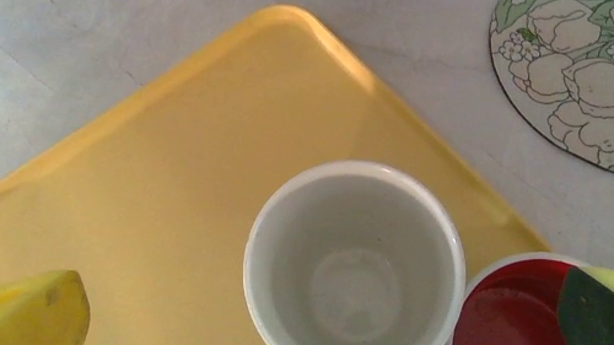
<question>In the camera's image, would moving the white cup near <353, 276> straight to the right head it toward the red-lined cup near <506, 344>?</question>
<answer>yes</answer>
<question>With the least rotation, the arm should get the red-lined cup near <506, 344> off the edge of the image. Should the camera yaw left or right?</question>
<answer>left</answer>
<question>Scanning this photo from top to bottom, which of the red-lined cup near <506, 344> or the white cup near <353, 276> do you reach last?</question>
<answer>the red-lined cup</answer>
